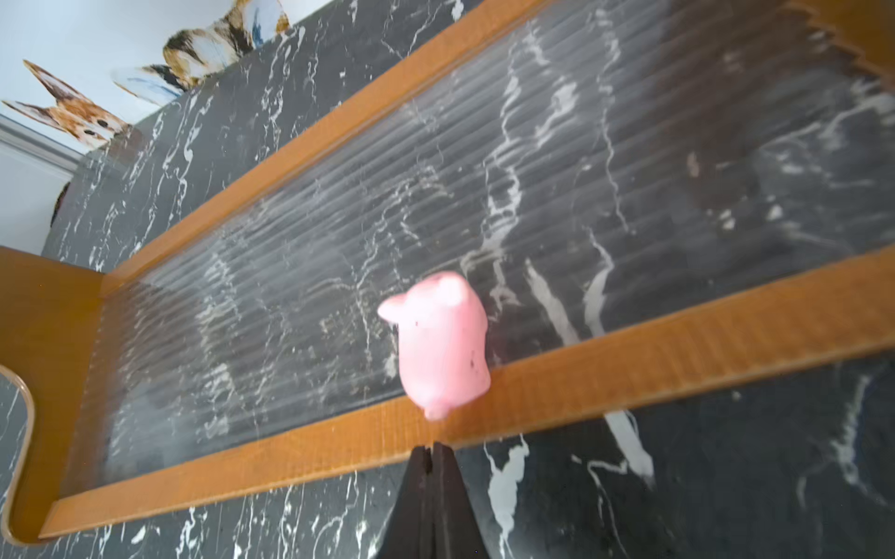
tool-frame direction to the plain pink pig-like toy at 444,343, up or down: up
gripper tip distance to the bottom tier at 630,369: 63 millimetres
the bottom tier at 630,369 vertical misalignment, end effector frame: 26 millimetres up
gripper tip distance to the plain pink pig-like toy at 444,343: 34 millimetres
